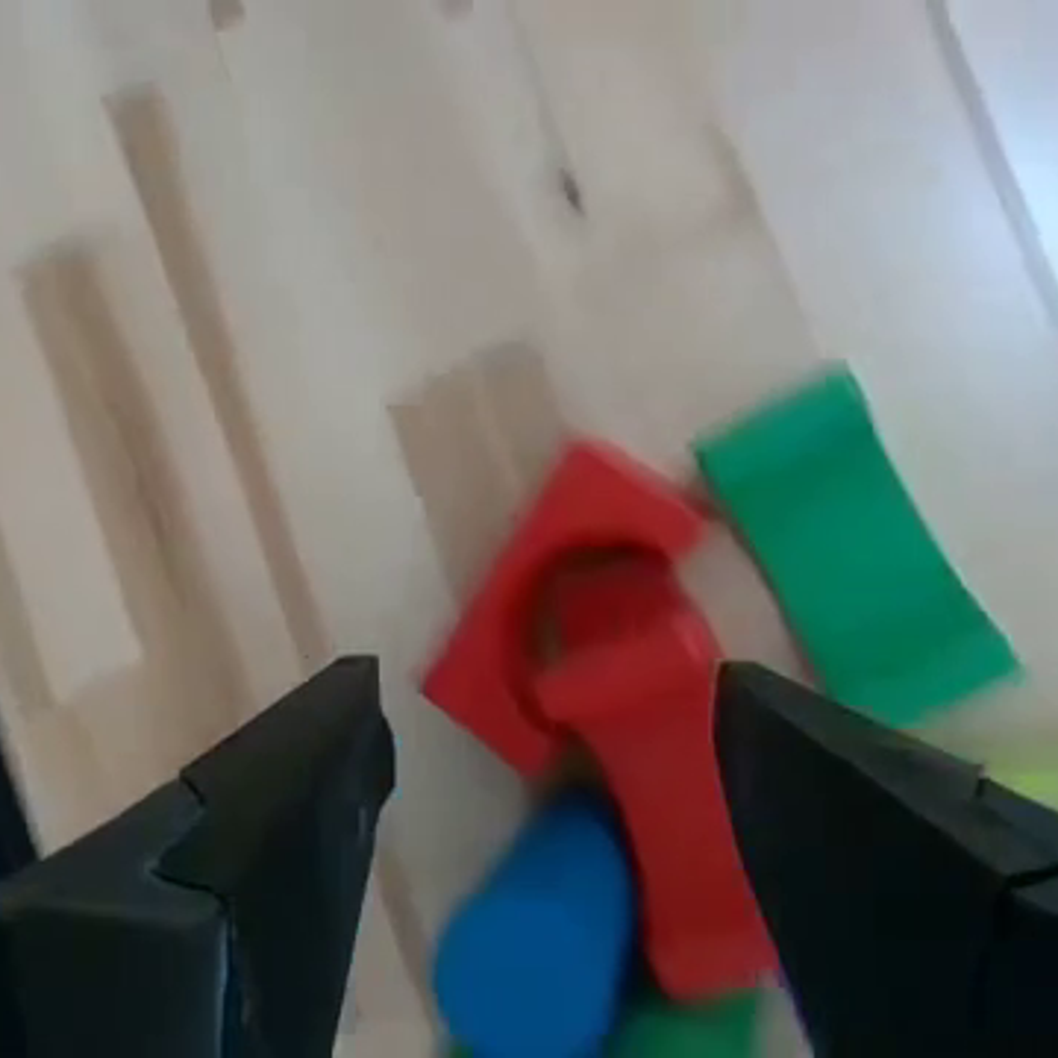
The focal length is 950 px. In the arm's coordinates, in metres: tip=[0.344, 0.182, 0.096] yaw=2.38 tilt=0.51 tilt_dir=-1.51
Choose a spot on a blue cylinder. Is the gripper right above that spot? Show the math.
Blue cylinder: at (539, 936)
Where the gripper would land: (649, 640)
Offset right in the picture ≈ -0.014 m
Offset up in the picture ≈ -0.046 m
Picture right, in the arm's axes = (cos(yaw), sin(yaw)) = (cos(2.38), sin(2.38)) = (-0.724, 0.690)
Picture up, in the arm's axes = (-sin(yaw), cos(yaw)) = (-0.690, -0.724)
Move = offset right × picture right + offset up × picture up = -0.014 × (-0.724, 0.690) + (-0.046) × (-0.690, -0.724) = (0.042, 0.024) m
Goal = tip + move = (0.344, 0.182) + (0.042, 0.024) = (0.386, 0.206) m
Distance to move = √(0.042² + 0.024²) = 0.048 m
Lined up (within 0.02 m)? 0.048 ≥ 0.02, so no
